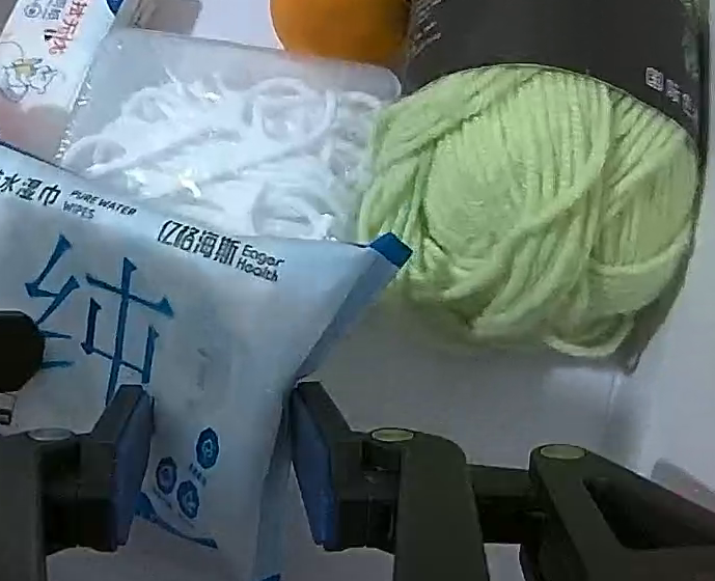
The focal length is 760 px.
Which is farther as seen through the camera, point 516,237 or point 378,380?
point 378,380

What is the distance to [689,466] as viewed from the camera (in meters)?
0.12

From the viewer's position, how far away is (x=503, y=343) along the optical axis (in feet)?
0.57

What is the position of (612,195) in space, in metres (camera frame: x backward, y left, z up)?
(-0.142, -0.049, 0.017)

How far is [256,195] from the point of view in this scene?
18.8cm

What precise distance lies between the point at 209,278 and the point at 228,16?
5.40 inches

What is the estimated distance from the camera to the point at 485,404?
0.19 meters

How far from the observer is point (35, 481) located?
0.08m

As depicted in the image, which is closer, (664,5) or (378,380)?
(664,5)

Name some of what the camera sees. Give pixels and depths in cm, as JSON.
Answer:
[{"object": "pack", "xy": [156, 331], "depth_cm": 13.4}]

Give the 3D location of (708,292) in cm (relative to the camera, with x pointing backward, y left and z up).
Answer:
(-13.9, -6.8, -0.1)

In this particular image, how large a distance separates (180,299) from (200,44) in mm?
101

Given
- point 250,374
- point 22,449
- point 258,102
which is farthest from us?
point 258,102

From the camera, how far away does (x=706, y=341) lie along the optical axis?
13.2 cm

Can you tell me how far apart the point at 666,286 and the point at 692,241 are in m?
0.01

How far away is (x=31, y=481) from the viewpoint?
0.260ft

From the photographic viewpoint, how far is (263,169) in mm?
190

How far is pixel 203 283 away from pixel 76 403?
3.8 cm
